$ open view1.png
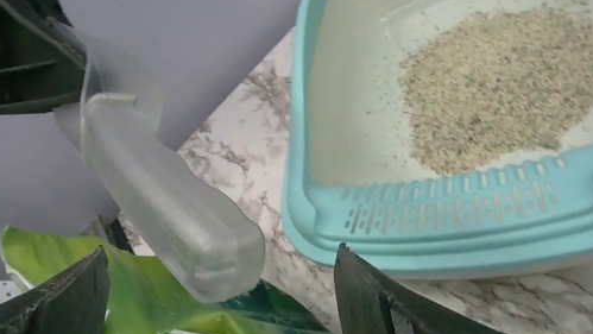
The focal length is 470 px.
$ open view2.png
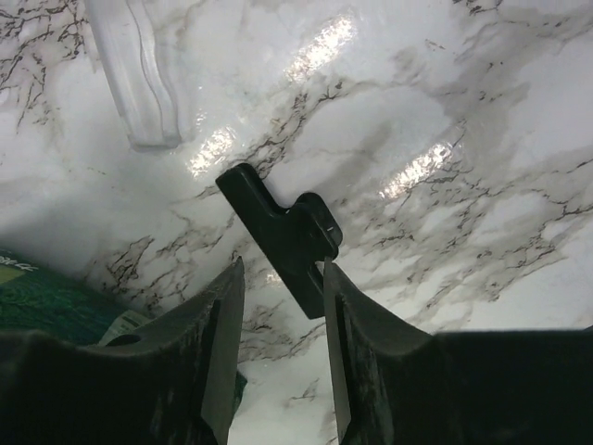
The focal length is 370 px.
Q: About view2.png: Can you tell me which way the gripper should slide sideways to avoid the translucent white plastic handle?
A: Right.
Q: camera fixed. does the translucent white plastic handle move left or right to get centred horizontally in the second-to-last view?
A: Right.
